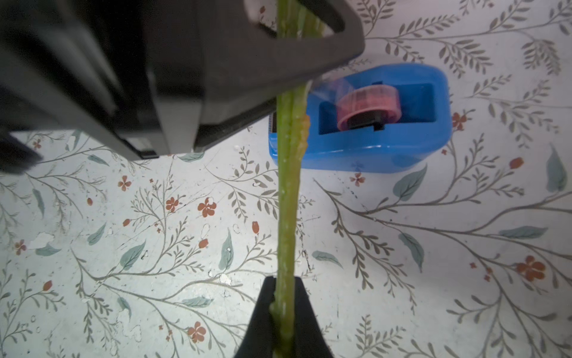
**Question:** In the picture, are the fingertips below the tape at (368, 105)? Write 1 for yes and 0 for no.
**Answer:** 1

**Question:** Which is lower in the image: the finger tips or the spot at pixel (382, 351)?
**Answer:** the spot at pixel (382, 351)

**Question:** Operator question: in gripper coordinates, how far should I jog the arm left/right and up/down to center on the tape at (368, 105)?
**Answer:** right 4.5 cm, up 7.1 cm

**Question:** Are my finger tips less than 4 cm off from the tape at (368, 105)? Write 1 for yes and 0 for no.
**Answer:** 0

